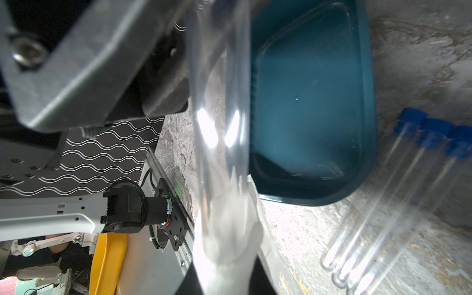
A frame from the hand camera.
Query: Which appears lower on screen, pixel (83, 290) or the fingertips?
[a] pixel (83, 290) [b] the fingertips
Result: a
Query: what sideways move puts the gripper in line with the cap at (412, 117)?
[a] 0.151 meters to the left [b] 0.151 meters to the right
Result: b
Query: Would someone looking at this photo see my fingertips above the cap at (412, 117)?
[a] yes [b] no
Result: b
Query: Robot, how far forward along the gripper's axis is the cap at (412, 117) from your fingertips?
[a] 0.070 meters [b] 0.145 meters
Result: a
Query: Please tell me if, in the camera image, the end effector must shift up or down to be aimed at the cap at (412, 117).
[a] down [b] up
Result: b
